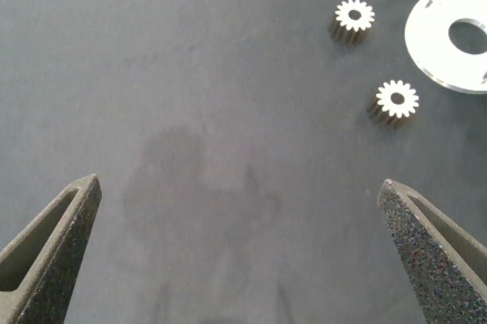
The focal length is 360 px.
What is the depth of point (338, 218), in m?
0.352
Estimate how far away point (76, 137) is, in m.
0.375
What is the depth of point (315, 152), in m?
0.371
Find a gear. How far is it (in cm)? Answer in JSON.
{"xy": [393, 104], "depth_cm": 35.6}
